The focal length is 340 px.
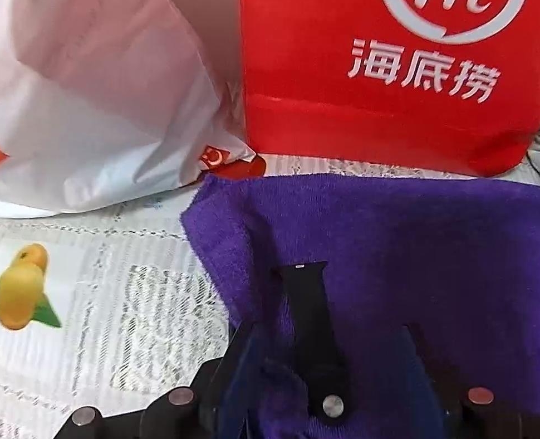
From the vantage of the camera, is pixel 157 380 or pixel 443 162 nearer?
pixel 157 380

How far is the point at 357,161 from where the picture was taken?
251 mm

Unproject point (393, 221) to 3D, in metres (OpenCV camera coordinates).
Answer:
(0.076, 0.001, 0.202)

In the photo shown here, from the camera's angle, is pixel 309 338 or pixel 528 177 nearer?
pixel 309 338

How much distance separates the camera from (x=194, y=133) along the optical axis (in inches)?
8.71

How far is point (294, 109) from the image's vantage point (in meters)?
0.222

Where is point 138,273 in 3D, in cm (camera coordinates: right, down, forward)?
(-8.3, 3.2, 20.2)

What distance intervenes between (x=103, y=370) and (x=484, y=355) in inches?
8.88

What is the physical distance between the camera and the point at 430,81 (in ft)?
0.601

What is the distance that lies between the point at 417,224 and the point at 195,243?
13.6 cm

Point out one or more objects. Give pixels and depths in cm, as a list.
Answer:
- black rubber watch strap (314, 336): 17.5 cm

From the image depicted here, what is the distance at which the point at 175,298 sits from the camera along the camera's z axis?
193 millimetres

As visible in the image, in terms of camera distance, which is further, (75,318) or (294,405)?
(75,318)

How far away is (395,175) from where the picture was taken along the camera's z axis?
24.5cm

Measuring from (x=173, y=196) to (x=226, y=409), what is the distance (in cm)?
18.1

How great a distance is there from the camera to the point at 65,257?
0.678 ft

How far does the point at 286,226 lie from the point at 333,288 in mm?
45

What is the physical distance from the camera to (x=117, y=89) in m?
0.154
